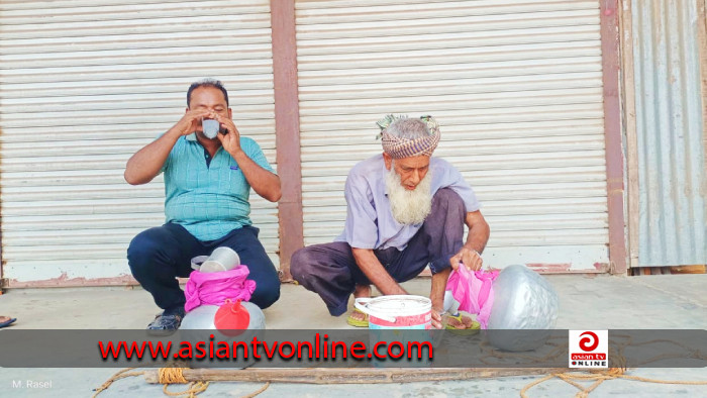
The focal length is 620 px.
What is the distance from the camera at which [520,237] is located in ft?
15.3

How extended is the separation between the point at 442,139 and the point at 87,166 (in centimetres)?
274

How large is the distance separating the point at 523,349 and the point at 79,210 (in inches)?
143

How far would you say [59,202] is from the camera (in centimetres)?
477

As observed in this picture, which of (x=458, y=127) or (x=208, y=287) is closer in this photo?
(x=208, y=287)

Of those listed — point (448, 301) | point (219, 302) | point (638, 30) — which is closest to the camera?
point (219, 302)

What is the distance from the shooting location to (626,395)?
210 centimetres

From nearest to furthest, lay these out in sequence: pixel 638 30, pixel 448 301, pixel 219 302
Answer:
1. pixel 219 302
2. pixel 448 301
3. pixel 638 30

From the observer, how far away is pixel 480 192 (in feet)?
15.3

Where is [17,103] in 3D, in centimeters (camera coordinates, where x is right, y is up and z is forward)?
(-261, 74, 478)

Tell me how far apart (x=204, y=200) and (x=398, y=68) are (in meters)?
1.98

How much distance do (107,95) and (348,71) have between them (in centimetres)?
187

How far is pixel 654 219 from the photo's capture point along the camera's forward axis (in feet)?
15.0

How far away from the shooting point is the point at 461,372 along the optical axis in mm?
2277

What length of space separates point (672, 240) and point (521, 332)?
2.73 m

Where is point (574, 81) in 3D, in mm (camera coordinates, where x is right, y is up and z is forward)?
(1658, 884, 4625)

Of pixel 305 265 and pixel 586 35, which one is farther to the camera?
pixel 586 35

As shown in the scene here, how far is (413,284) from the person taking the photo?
4508 mm

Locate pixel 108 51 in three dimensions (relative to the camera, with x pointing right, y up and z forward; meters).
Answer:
(-1.89, 1.14, 4.75)

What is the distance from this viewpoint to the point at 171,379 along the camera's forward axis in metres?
2.29

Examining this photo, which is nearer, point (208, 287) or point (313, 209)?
point (208, 287)

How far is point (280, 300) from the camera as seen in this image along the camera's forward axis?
161 inches

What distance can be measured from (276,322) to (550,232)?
7.67ft
